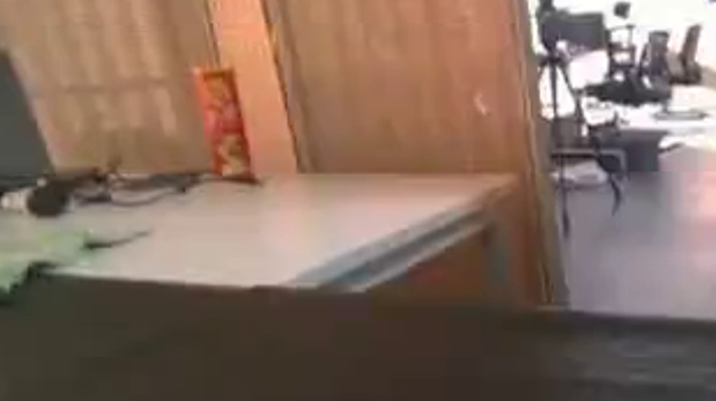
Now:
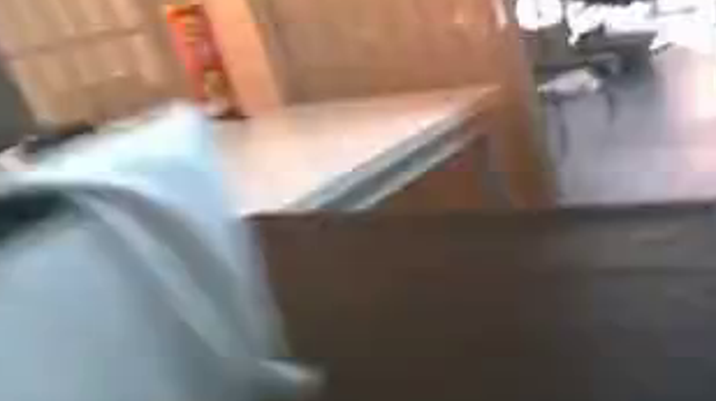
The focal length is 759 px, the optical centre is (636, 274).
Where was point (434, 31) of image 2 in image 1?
[457, 119]
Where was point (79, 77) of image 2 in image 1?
[99, 123]
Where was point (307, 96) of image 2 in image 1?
[323, 167]
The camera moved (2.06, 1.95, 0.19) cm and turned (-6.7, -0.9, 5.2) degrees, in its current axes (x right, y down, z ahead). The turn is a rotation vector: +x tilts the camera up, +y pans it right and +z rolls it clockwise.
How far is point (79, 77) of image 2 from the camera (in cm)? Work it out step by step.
Match in image 1: (99, 123)
Lens distortion: too large to triangulate
Estimated depth ≈ 178.6 cm
